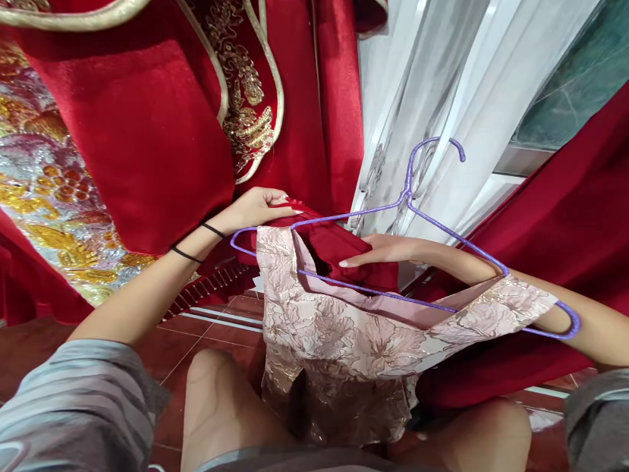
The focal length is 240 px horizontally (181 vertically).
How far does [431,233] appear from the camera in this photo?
599 mm

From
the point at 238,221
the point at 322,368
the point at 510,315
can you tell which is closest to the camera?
the point at 510,315

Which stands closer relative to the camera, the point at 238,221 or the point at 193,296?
the point at 238,221

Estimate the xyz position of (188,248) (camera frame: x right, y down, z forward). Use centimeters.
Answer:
(-14.6, 2.0, 29.5)

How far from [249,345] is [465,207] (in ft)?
3.56

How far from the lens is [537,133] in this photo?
530 mm

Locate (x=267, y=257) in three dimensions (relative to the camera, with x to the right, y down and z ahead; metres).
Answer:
(-0.061, 0.039, 0.324)

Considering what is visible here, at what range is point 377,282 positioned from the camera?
12.89 inches

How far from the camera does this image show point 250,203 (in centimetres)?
32.9

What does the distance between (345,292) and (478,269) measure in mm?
174

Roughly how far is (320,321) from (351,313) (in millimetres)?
48

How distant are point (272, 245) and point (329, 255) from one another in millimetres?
77

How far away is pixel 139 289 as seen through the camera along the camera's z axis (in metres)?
0.27

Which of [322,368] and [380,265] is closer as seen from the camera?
[380,265]

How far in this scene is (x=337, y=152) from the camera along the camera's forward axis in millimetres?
476

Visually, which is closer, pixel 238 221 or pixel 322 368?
pixel 238 221

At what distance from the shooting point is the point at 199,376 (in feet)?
1.62

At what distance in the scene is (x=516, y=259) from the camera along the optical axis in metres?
0.42

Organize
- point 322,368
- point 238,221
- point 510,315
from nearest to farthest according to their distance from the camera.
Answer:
point 510,315
point 238,221
point 322,368

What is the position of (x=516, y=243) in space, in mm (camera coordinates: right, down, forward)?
(391, 18, 424)

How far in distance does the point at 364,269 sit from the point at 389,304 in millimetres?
84

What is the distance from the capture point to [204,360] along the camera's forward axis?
0.54 m

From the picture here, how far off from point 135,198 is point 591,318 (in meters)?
0.44
